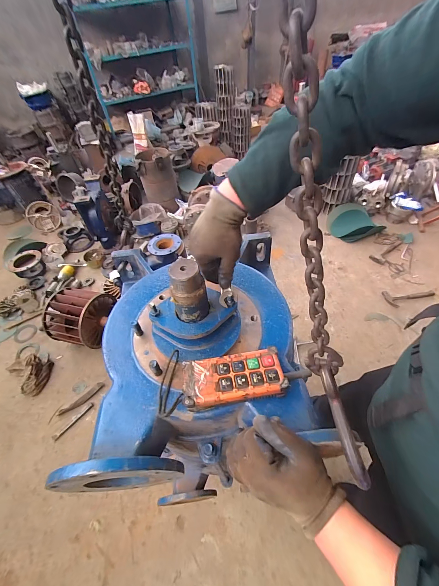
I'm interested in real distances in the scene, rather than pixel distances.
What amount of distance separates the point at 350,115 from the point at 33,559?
1725mm

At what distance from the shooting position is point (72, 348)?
161.8cm

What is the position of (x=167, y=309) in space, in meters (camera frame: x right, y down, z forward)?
(-0.098, 0.031, 0.479)

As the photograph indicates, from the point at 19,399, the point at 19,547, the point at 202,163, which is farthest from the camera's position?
the point at 202,163

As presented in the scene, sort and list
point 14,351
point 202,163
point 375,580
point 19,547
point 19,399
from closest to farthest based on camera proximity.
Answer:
point 375,580
point 19,547
point 19,399
point 14,351
point 202,163

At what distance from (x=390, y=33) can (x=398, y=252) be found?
6.464 feet

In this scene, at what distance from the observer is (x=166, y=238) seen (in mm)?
1471

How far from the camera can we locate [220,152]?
256.0 cm

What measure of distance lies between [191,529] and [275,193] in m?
1.280

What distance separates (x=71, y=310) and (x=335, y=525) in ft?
4.886

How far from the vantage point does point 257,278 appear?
0.592 meters

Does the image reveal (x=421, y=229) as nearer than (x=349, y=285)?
No

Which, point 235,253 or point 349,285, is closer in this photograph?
point 235,253

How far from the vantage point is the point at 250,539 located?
98.8 centimetres

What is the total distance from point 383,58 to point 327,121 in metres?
0.072

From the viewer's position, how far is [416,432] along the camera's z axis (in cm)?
31.5

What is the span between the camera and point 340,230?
202.9cm

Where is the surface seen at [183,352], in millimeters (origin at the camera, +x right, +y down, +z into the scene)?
(-67, 109, 462)

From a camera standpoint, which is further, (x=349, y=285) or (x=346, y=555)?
(x=349, y=285)

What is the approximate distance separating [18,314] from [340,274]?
2335mm

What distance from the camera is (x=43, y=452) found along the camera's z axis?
126.9cm

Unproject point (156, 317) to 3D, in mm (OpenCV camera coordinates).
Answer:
(-116, 45, 463)

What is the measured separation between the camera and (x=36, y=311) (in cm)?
180.3
